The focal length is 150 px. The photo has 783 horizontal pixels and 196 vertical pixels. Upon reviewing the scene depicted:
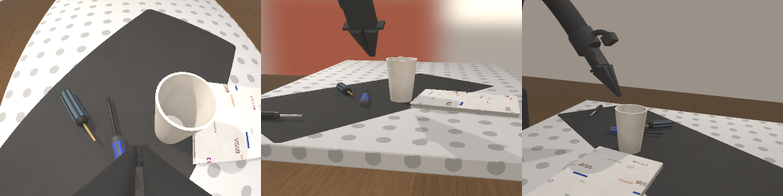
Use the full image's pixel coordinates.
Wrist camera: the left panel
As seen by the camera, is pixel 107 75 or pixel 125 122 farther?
pixel 107 75

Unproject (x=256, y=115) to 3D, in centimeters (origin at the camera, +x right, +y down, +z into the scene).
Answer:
(25.3, 3.9, 23.6)

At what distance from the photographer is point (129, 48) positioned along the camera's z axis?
34.3 centimetres

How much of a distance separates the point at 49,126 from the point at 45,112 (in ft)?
0.104

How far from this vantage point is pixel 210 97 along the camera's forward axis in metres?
0.167

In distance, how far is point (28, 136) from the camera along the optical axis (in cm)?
23.8

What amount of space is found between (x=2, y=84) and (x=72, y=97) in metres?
1.713

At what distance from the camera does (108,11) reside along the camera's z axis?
44.0 centimetres

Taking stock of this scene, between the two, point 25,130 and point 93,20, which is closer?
point 25,130

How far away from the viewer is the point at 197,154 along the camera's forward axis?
0.211 metres

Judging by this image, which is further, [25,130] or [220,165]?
[25,130]

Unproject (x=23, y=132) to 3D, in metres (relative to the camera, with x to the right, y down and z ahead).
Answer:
(-0.205, 0.069, 0.241)

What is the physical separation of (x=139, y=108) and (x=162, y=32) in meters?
0.231

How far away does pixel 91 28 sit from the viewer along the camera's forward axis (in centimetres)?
39.2

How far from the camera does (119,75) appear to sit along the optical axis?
303 mm

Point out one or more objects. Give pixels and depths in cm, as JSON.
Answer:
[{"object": "cup", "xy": [183, 107], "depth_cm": 22.4}, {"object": "screwdriver", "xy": [116, 138], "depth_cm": 22.2}, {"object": "book", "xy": [240, 127], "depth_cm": 22.7}]

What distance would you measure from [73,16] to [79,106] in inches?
13.90

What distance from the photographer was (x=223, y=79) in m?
0.295
